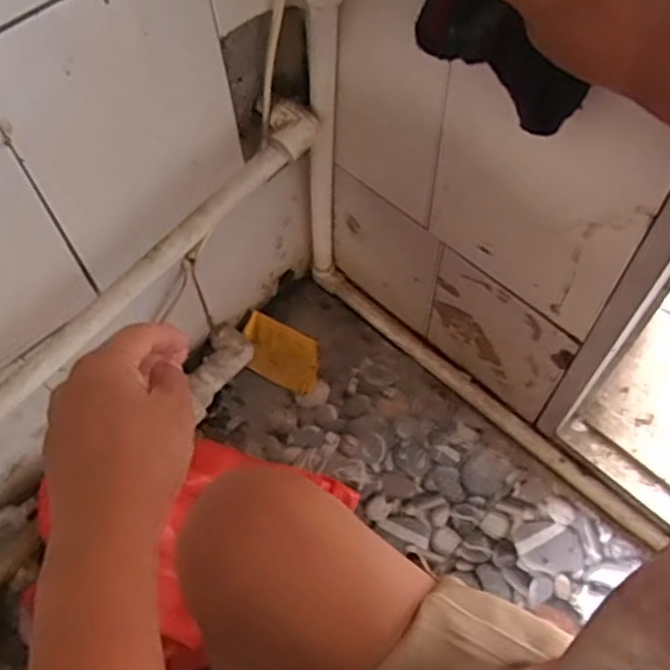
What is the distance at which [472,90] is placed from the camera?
554mm

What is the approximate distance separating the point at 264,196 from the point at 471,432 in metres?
0.402

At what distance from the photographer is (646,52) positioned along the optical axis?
34.7 centimetres

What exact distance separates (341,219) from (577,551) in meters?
0.500

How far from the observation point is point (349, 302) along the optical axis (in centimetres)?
99.3

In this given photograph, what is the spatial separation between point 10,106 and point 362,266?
52.5 centimetres

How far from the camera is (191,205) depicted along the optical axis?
709 millimetres

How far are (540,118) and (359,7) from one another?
8.38 inches

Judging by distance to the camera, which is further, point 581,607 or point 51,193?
point 581,607

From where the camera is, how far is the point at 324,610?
1.258ft

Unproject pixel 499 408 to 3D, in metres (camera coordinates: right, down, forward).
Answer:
(0.213, 0.096, 0.894)

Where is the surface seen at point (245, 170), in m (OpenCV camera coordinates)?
(-0.094, -0.171, 0.719)

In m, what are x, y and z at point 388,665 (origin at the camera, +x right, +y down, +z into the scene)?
(0.030, 0.183, 0.382)

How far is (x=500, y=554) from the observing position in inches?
32.38

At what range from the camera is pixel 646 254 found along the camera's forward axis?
1.795ft

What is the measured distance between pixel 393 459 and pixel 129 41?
572mm

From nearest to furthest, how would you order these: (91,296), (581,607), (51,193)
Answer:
(51,193) → (91,296) → (581,607)

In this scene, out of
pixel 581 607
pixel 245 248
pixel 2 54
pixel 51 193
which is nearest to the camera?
pixel 2 54

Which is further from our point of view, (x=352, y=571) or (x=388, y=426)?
(x=388, y=426)

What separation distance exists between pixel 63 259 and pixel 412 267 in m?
0.403

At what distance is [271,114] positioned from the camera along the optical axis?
2.296 ft

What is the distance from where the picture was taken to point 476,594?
0.423m

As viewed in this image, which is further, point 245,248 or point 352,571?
point 245,248
